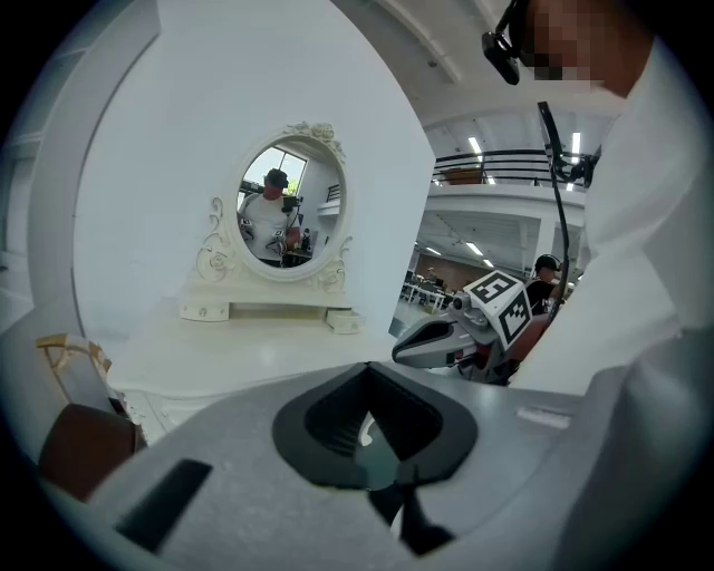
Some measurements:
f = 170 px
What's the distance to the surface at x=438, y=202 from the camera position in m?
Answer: 3.009 m
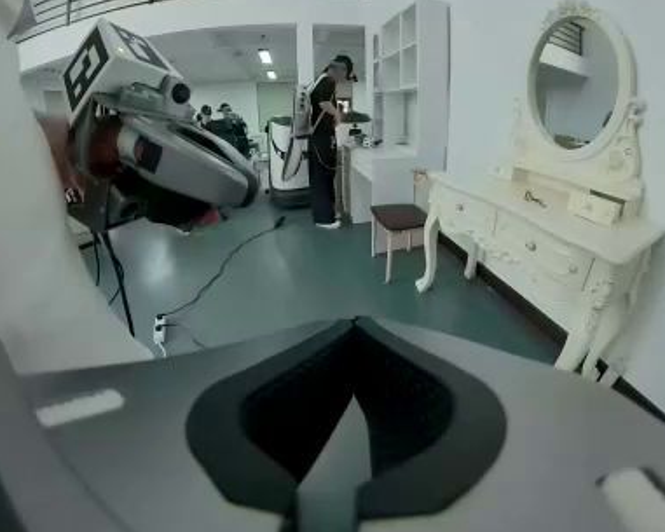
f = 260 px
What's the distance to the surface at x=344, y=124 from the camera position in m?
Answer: 2.734 m
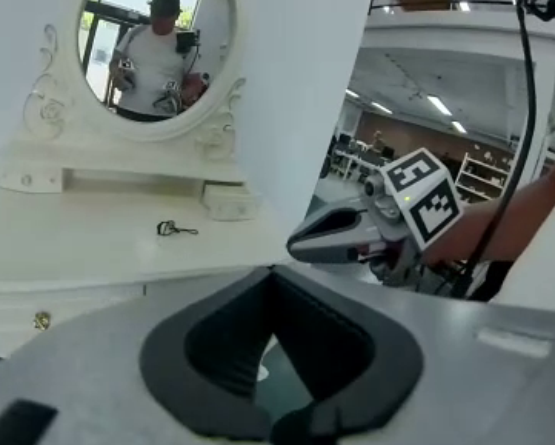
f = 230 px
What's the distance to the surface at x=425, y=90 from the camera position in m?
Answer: 4.013 m
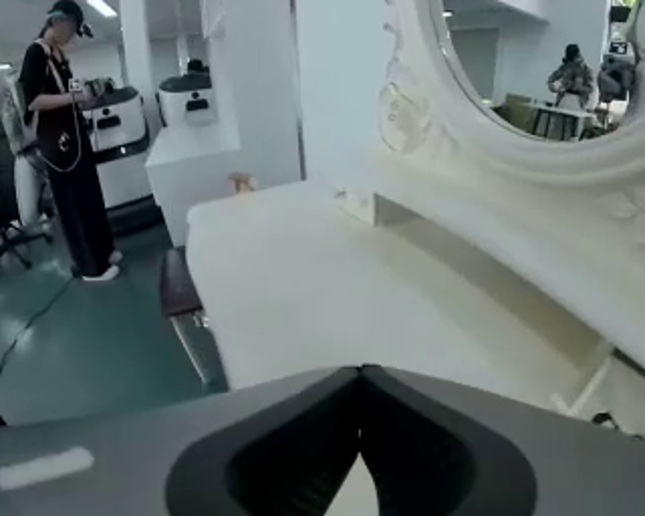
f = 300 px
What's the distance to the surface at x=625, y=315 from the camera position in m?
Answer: 0.195 m
